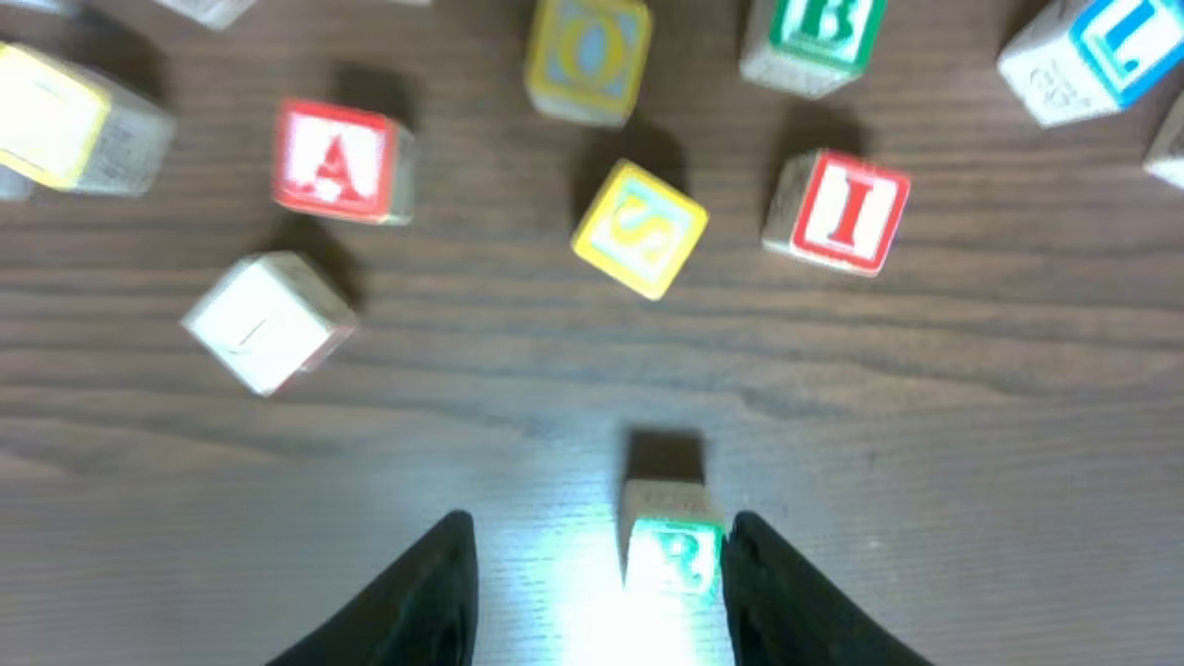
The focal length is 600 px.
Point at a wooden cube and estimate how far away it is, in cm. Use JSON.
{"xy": [589, 43], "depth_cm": 16.5}
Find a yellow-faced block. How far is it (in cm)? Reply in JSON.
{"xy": [56, 108], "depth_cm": 16.1}
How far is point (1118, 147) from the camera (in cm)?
20.6
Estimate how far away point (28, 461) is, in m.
0.21
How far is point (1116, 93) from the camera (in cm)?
17.4
